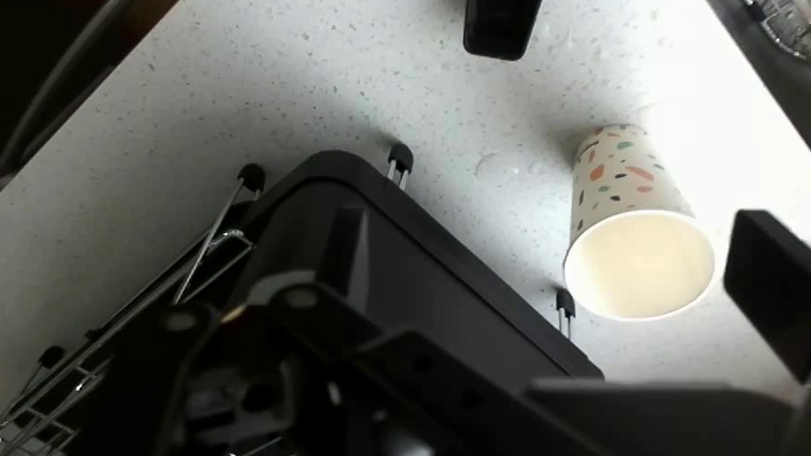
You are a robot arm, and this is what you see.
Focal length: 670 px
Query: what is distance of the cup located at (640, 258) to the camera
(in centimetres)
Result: About 40.8cm from the camera.
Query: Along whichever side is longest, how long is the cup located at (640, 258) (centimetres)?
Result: Looks like 11.9cm.
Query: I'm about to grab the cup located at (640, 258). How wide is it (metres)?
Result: About 0.078m across.
